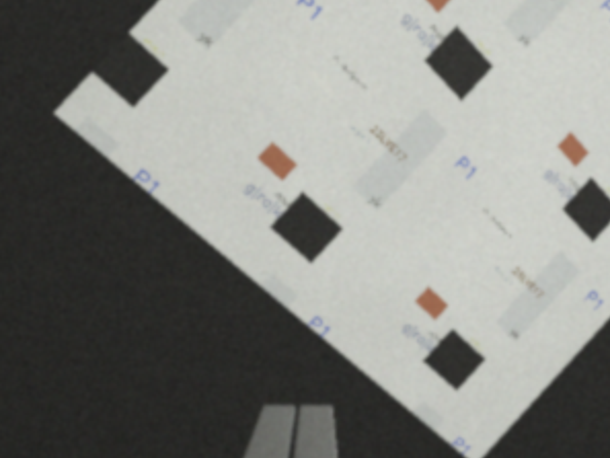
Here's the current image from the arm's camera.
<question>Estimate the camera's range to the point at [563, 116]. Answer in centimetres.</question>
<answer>approximately 22.6 cm</answer>
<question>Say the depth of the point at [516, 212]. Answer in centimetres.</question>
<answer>approximately 23.1 cm</answer>
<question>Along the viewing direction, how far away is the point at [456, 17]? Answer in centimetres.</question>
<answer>approximately 21.2 cm</answer>
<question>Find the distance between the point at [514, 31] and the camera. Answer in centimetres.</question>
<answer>approximately 21.6 cm</answer>
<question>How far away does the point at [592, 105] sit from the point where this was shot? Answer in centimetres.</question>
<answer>approximately 22.6 cm</answer>
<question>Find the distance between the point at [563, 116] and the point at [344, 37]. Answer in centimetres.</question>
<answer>approximately 9.1 cm</answer>
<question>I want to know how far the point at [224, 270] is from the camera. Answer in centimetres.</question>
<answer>approximately 22.0 cm</answer>
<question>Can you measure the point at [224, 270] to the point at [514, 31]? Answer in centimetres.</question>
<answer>approximately 13.7 cm</answer>
